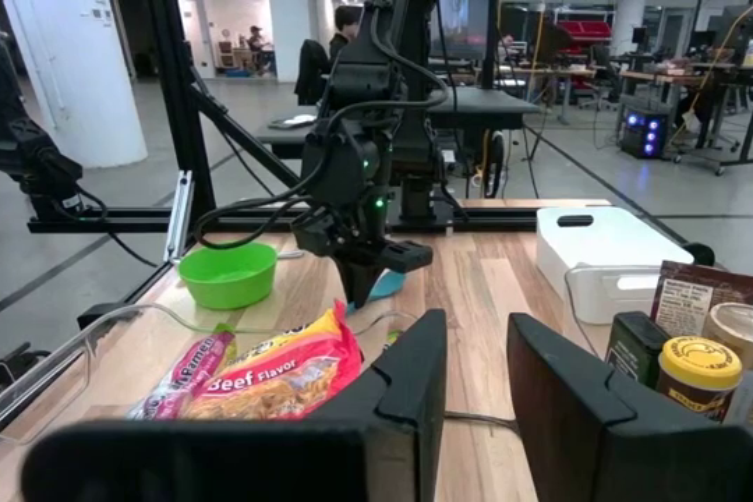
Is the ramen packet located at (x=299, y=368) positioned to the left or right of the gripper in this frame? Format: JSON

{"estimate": "left"}

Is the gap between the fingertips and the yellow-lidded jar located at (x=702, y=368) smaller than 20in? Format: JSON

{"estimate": true}

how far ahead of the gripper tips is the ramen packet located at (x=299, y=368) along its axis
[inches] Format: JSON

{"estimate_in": 5.5}

